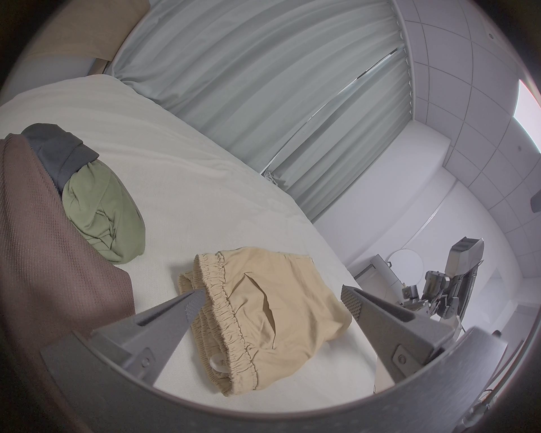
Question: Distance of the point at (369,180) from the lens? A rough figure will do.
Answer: About 196 cm

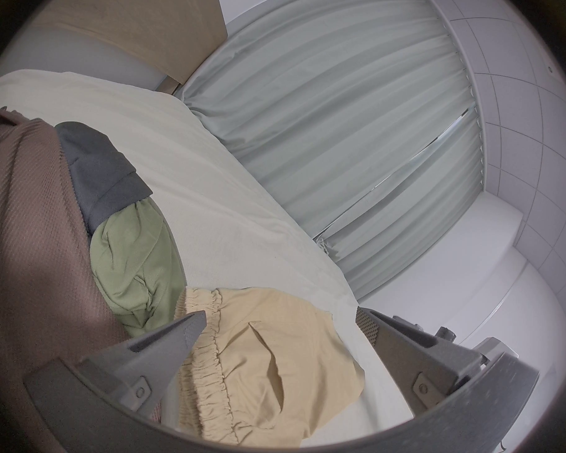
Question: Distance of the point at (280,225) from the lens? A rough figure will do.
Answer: About 73 cm

